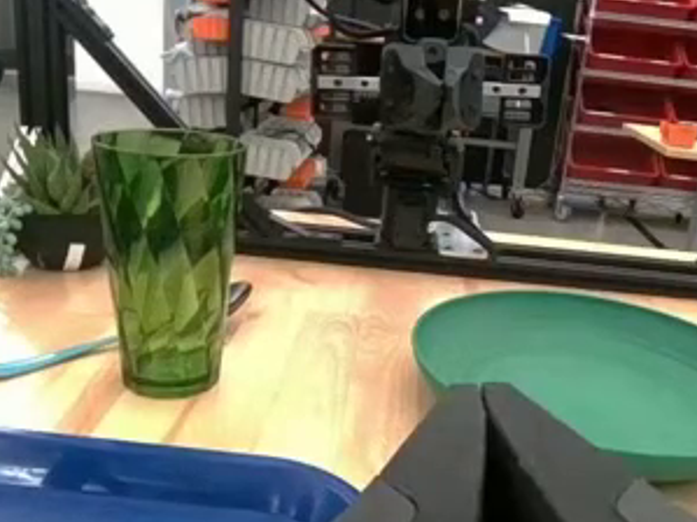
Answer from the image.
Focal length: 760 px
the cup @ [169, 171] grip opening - 6.9 cm
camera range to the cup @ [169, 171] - 42.3 cm
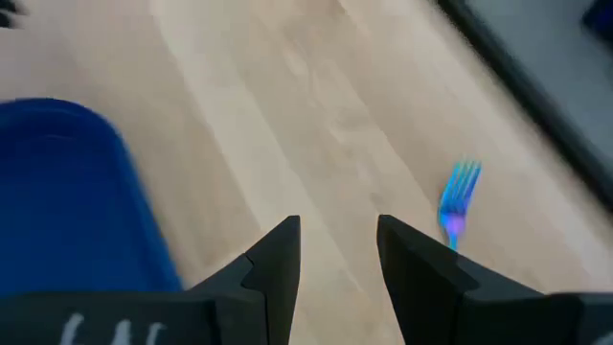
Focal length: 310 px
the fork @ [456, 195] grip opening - 2.7 cm
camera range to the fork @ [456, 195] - 27.2 cm
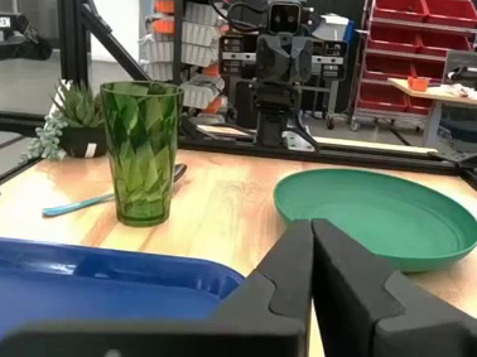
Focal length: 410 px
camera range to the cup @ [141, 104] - 42.3 cm
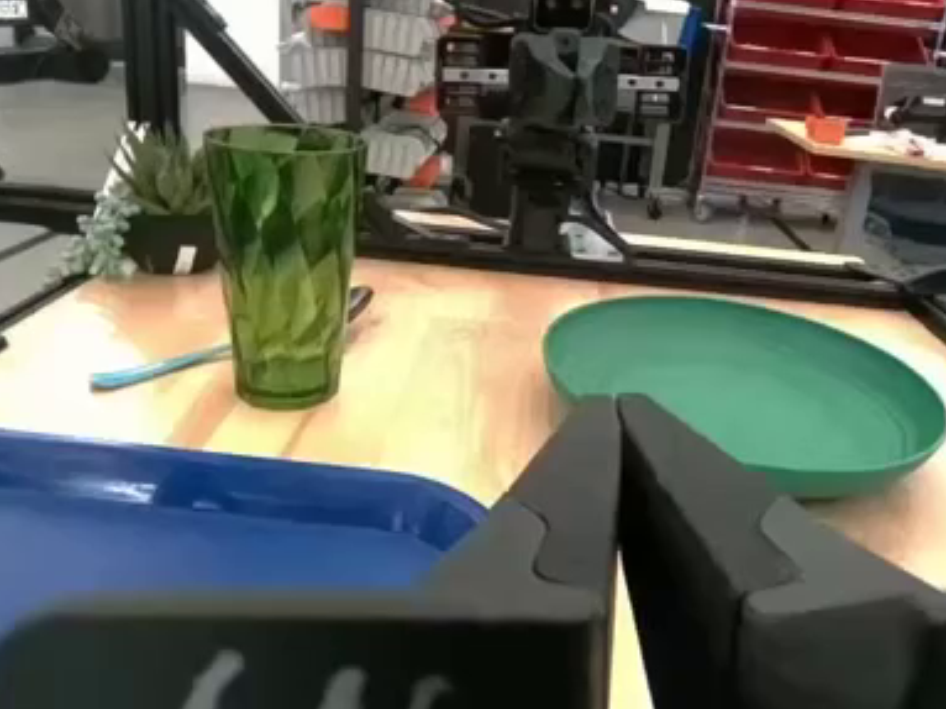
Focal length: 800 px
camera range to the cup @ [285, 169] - 42.3 cm
